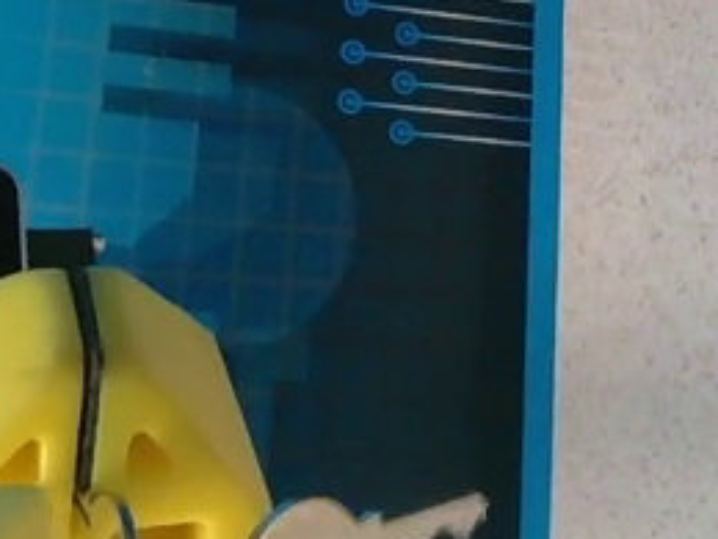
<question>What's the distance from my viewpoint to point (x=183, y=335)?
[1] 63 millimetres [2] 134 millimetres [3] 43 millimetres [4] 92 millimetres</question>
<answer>[2] 134 millimetres</answer>
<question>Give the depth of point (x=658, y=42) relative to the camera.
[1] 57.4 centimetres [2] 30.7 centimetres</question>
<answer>[1] 57.4 centimetres</answer>
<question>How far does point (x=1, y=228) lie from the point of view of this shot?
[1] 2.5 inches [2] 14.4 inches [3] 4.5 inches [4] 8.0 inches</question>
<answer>[4] 8.0 inches</answer>
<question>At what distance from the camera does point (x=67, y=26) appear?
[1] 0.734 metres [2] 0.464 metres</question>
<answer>[1] 0.734 metres</answer>
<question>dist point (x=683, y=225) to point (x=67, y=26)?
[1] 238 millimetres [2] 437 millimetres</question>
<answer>[2] 437 millimetres</answer>
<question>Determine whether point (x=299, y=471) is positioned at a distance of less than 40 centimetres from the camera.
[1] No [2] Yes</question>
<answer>[1] No</answer>
